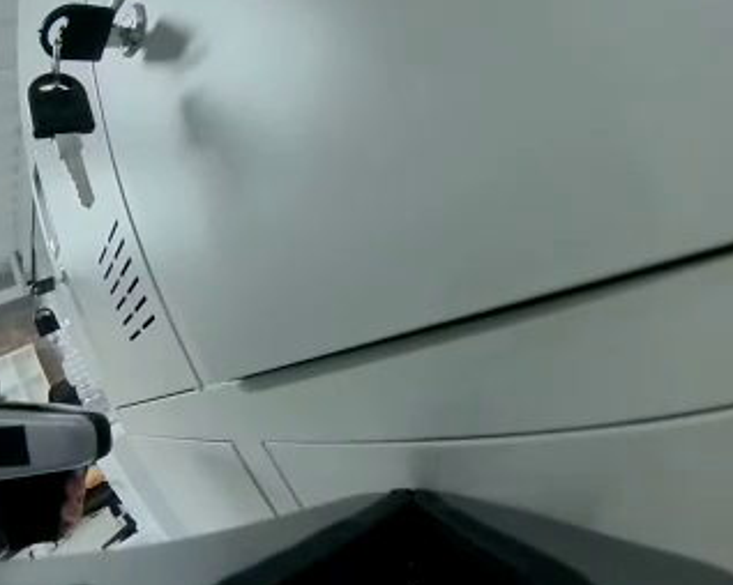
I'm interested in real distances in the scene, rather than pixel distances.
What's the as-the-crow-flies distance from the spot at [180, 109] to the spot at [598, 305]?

~129 mm

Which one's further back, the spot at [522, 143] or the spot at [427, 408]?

Looks like the spot at [427, 408].

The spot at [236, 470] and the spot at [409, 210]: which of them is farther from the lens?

The spot at [236, 470], by depth.

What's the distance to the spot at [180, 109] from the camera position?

It's about 103 mm away.

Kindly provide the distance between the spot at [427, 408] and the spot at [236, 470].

Best guess: 143 mm.

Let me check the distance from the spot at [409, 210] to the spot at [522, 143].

Around 25 mm, point to point.

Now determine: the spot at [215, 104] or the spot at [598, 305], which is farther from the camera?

It would be the spot at [215, 104].

